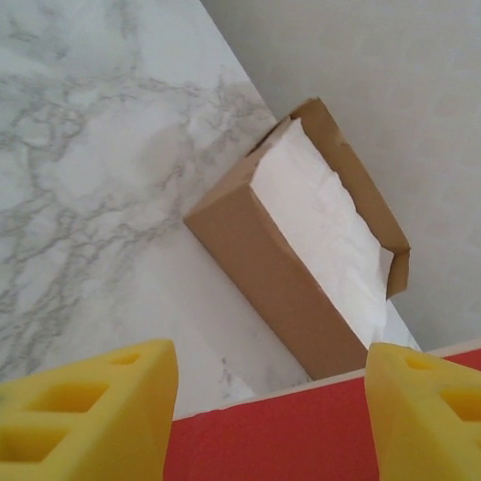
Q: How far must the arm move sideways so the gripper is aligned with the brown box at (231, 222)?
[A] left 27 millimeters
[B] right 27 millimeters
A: [A] left 27 millimeters
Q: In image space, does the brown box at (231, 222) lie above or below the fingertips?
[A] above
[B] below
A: [A] above
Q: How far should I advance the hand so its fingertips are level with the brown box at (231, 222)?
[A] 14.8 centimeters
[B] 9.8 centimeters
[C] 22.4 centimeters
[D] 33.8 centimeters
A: [A] 14.8 centimeters
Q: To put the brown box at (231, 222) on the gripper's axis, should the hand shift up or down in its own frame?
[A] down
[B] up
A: [A] down
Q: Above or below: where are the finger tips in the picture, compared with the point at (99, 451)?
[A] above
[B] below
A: [A] above
